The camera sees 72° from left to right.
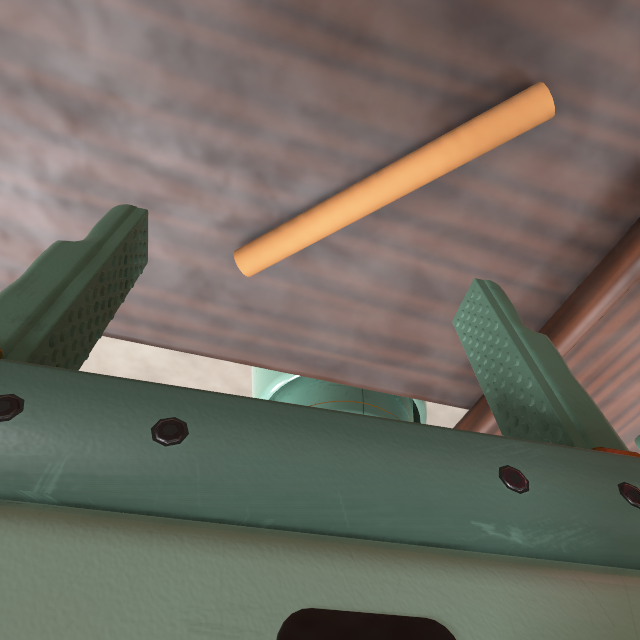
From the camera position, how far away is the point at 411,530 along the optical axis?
0.180 ft

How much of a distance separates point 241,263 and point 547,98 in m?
0.195

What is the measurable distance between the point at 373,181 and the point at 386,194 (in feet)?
0.035

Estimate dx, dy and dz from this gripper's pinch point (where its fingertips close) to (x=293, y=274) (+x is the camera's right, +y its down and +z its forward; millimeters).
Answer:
(-17, -15, 156)

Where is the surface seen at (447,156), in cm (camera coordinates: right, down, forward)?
(7.1, -9.1, 24.3)

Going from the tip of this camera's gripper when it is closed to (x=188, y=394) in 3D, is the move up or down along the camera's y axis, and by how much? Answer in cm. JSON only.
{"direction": "down", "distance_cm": 2.8}

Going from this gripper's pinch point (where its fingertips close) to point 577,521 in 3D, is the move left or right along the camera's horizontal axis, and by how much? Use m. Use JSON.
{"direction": "right", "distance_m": 0.039}

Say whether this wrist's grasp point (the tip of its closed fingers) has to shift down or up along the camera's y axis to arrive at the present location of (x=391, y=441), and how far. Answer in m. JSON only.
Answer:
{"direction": "down", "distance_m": 0.036}

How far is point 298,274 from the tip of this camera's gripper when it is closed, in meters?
0.157

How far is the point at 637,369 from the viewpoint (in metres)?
0.338

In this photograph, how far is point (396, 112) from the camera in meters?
0.249

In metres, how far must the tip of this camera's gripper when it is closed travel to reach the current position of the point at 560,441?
0.089

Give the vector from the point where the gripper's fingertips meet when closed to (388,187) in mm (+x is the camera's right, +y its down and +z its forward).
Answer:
(42, -60, 102)

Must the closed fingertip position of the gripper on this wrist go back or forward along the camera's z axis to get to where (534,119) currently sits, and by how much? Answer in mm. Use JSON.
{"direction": "forward", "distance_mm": 81}

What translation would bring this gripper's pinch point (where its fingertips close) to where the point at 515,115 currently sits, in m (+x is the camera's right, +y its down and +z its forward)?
(0.106, -0.091, 0.080)

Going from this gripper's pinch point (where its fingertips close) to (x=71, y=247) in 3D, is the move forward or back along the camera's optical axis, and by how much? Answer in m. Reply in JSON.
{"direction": "back", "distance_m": 0.043}

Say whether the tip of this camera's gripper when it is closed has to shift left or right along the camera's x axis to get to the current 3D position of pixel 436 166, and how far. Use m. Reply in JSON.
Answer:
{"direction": "right", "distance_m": 0.068}

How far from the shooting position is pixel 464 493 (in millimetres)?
61

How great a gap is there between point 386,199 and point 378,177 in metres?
0.013

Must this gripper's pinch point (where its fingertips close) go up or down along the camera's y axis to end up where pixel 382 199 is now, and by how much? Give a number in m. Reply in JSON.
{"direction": "up", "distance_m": 0.054}
